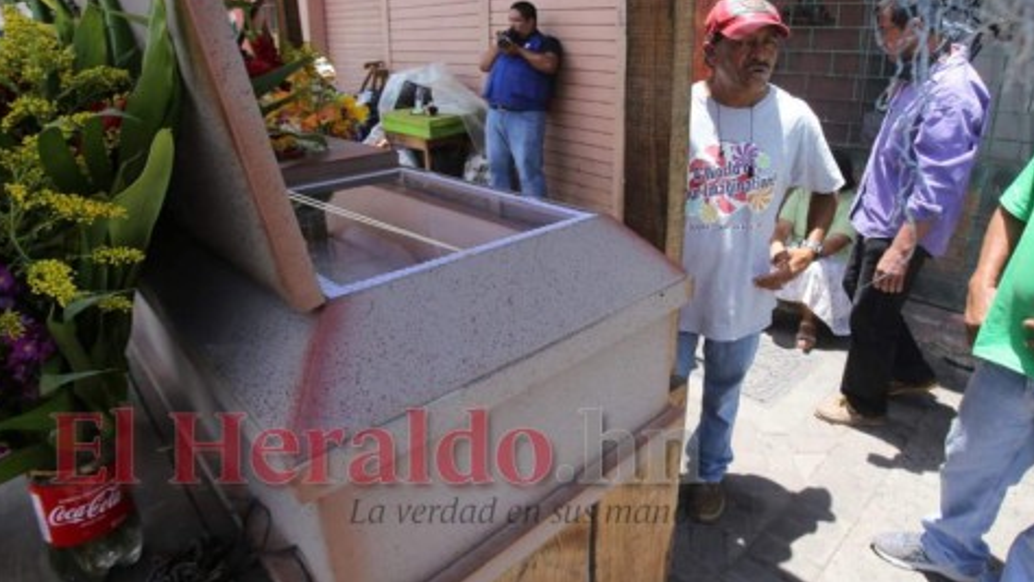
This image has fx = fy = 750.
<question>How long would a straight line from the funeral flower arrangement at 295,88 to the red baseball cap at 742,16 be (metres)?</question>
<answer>About 1.40 m apart.</answer>
